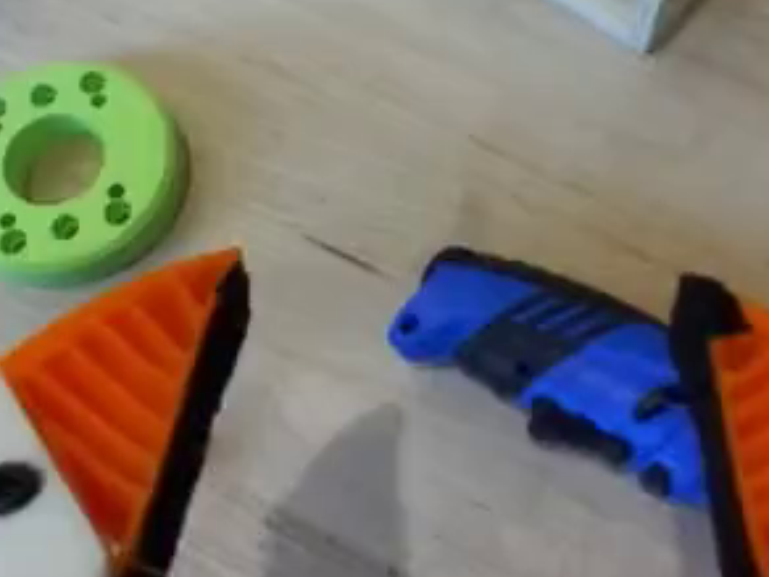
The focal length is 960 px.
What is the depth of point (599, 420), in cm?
30.4
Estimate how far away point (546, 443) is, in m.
0.34
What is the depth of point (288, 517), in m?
0.33
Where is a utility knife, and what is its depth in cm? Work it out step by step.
Pixel: (554, 372)
Edge pixels: (536, 438), (604, 293)
Span in the image = sqrt((604 - 536)^2 + (438 - 293)^2) = 160 px
Physical span ≈ 5.3 cm
Depth = focal length * physical span / span in the image = 960 * 5.3 / 160 = 31.8 cm
